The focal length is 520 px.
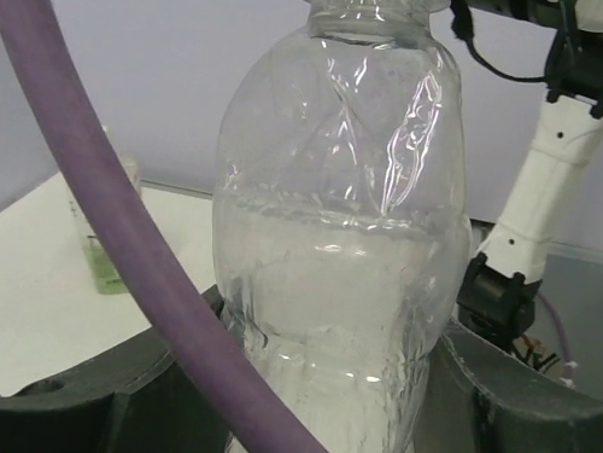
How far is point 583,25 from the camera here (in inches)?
14.82

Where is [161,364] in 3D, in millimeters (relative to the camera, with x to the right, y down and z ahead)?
(-23, 23, 89)

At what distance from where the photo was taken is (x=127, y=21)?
2.904 ft

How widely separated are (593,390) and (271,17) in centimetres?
68.8

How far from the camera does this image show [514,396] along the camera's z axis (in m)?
0.068

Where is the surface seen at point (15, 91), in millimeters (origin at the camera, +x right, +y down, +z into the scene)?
(-458, -217, 871)

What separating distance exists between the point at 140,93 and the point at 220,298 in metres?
0.912

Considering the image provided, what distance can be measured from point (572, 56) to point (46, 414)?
1.579 ft

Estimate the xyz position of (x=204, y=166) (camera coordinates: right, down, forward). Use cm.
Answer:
(-18.0, -11.3, 100.1)

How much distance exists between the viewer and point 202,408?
4.04 inches

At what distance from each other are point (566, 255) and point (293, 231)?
0.864 meters

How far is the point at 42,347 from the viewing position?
65.0 centimetres

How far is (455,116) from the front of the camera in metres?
0.097

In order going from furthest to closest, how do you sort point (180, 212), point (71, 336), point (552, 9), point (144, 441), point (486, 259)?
point (180, 212), point (71, 336), point (486, 259), point (552, 9), point (144, 441)

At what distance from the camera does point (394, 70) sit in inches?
3.67

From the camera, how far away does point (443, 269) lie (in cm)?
9.6

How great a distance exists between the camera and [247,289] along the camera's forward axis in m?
0.099

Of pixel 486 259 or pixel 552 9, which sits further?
pixel 486 259

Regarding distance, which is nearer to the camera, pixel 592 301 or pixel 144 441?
pixel 144 441

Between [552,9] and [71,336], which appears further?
[71,336]

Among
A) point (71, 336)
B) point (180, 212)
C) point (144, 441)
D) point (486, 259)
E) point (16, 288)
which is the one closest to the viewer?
point (144, 441)

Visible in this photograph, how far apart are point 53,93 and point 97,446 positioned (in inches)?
1.69

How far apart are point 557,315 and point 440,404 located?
28.15 inches
